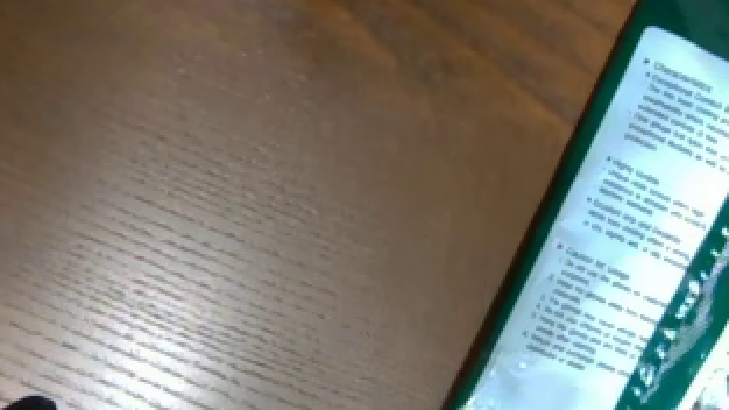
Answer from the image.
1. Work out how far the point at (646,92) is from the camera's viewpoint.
245 millimetres
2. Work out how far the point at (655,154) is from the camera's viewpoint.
247 millimetres
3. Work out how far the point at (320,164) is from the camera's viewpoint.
251 millimetres
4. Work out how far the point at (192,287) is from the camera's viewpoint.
256 millimetres
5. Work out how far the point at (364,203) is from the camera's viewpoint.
255 millimetres
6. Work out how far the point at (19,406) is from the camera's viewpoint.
92 millimetres
